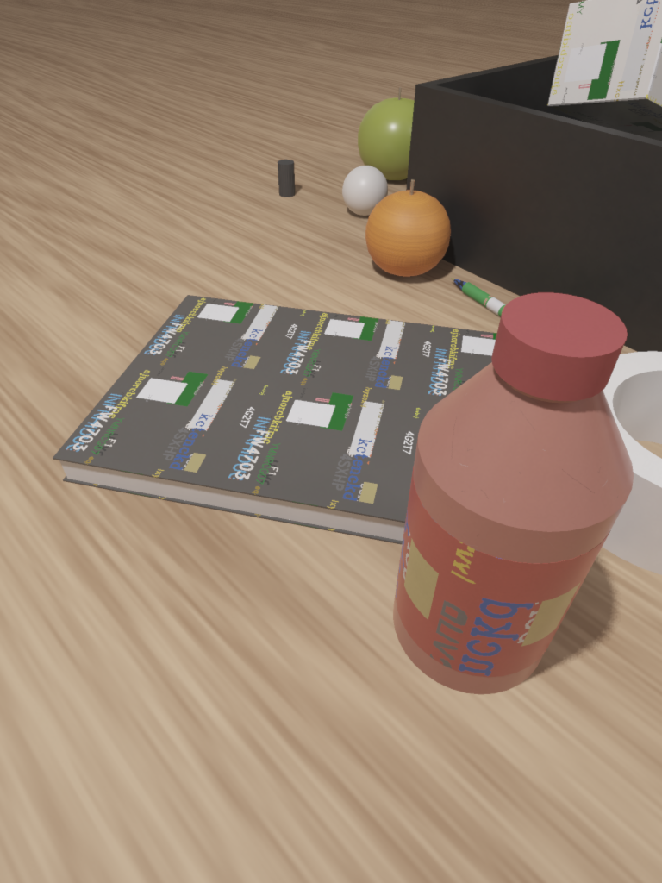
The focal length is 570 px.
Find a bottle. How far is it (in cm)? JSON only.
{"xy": [512, 497], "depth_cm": 15.0}
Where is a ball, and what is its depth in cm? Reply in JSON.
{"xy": [364, 189], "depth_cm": 51.9}
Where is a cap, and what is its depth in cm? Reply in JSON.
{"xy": [286, 178], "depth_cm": 57.1}
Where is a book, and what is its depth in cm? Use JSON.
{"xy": [276, 414], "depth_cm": 31.1}
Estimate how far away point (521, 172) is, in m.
0.394
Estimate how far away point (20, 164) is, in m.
0.655
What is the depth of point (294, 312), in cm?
38.8
